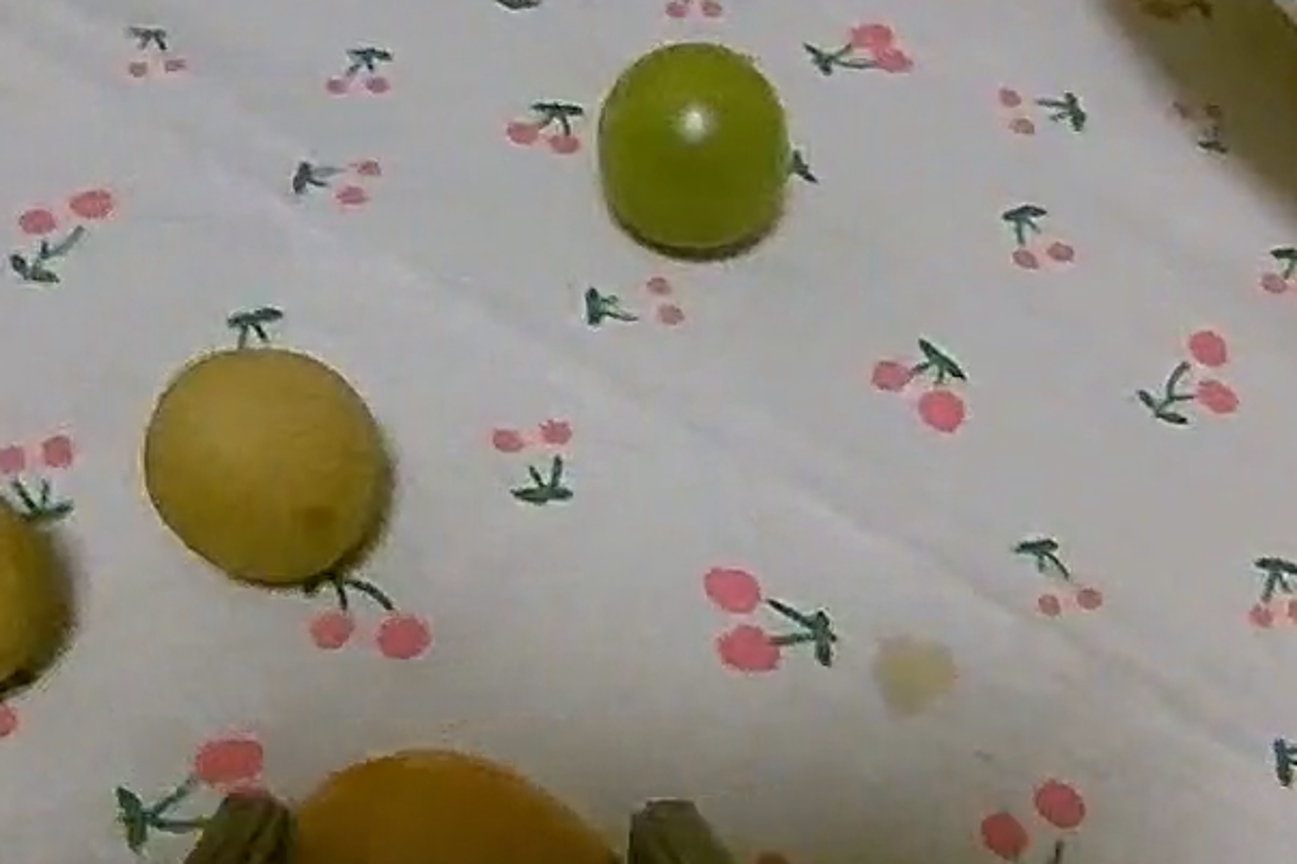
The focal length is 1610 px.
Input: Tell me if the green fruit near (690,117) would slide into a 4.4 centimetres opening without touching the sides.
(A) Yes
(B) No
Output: (A) Yes
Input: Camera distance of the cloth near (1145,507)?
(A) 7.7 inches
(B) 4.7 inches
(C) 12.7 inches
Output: (A) 7.7 inches
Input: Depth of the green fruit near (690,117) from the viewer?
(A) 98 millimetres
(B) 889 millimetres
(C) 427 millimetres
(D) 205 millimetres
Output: (D) 205 millimetres
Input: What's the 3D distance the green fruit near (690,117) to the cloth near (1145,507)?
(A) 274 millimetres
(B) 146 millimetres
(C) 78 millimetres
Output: (C) 78 millimetres
